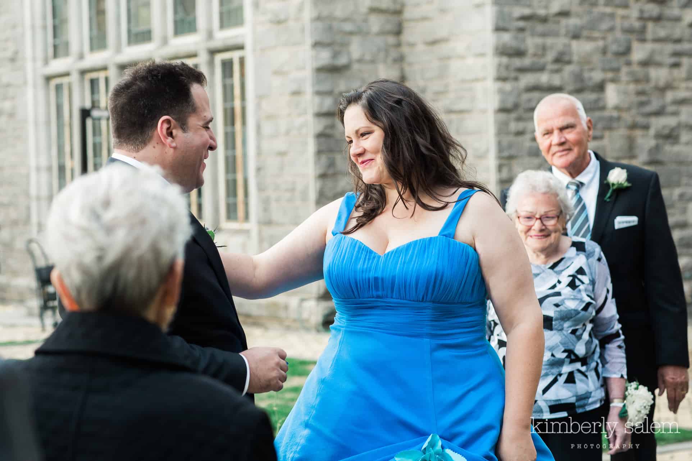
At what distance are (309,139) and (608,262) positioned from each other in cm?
606

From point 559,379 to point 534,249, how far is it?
582 mm

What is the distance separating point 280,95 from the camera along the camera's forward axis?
10.3m

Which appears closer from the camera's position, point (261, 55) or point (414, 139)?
point (414, 139)

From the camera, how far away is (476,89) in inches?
376

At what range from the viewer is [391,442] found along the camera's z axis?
2.78 m

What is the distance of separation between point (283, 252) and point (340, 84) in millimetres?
7049

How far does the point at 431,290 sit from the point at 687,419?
433cm

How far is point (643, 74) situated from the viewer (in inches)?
404

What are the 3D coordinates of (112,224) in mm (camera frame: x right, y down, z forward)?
(-385, -10, 1442)

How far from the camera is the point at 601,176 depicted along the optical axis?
15.0 feet

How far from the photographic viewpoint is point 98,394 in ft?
4.70

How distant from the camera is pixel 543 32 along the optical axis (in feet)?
31.6

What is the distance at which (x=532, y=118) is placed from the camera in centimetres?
948

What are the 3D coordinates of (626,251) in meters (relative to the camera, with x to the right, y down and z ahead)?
(1.38, 0.10, 4.32)

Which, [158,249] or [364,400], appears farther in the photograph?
[364,400]

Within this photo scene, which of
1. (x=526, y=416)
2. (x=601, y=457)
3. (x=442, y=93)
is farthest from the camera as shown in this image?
(x=442, y=93)

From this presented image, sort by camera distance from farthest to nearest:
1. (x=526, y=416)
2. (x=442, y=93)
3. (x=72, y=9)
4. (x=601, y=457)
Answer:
(x=72, y=9)
(x=442, y=93)
(x=601, y=457)
(x=526, y=416)

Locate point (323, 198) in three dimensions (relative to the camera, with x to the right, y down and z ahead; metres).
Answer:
(-0.26, -0.37, 9.99)

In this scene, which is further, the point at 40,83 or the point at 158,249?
the point at 40,83

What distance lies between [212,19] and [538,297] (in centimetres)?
858

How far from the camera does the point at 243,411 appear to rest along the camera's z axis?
1.49 m

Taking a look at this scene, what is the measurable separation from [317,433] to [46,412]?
1497 millimetres
